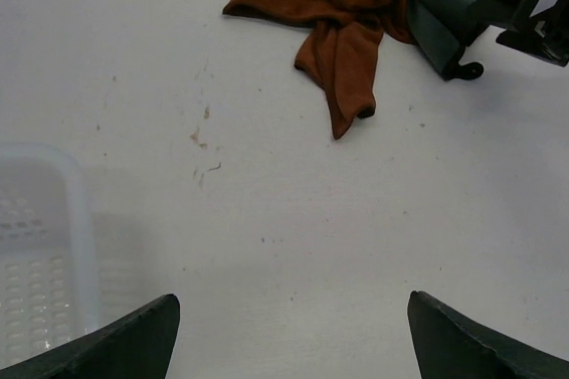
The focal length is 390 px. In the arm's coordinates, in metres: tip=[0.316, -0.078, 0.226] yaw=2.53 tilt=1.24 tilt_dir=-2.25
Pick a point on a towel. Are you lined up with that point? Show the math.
Towel: at (348, 19)
Where the gripper would land if lowered straight down: (256, 352)
Gap right in the image ≈ 0.088 m
Gap up in the image ≈ 0.389 m
Image right, in the arm's axes = (cos(yaw), sin(yaw)) = (cos(2.53), sin(2.53)) = (-0.819, 0.574)
Image up, in the arm's axes = (-sin(yaw), cos(yaw)) = (-0.574, -0.819)
Move = gap right · image right + gap up · image up = 0.088 · (-0.819, 0.574) + 0.389 · (-0.574, -0.819) = (-0.295, -0.268) m
Goal = tip + move = (0.316, -0.078) + (-0.295, -0.268) = (0.021, -0.346) m
Distance to move = √((-0.295)² + (-0.268)²) = 0.399 m
Lined up (within 0.02 m)? 0.399 ≥ 0.02, so no
